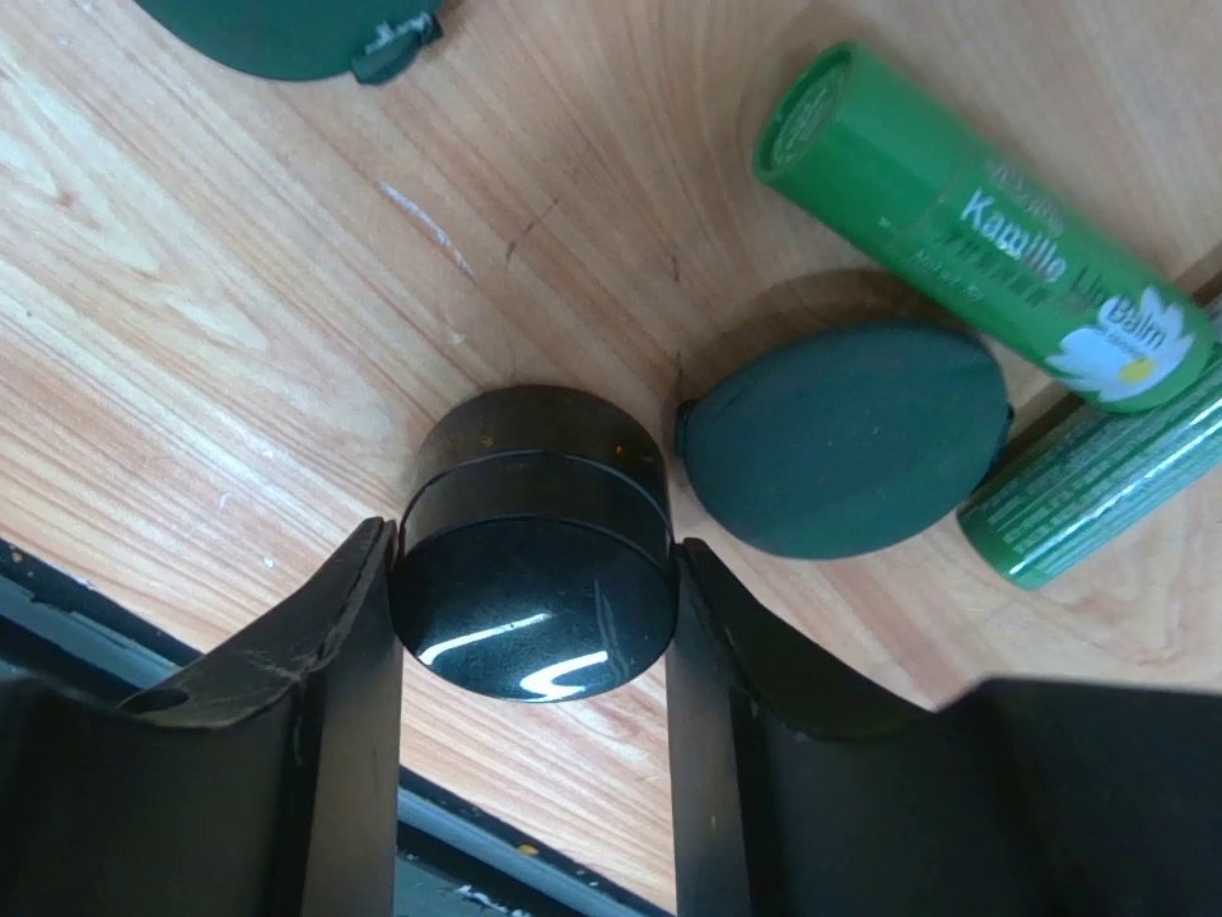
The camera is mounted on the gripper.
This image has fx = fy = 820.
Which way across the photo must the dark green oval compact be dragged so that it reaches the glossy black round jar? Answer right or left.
left
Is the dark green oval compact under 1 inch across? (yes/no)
no
